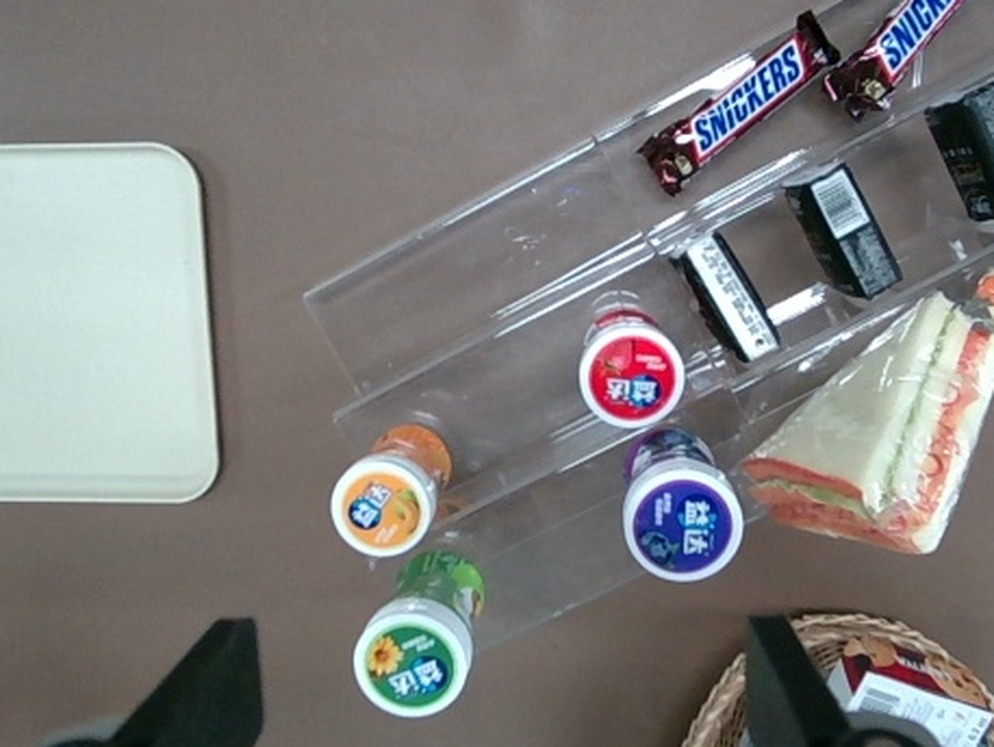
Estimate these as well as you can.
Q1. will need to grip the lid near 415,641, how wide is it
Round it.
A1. 5 cm

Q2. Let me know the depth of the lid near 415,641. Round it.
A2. 40 cm

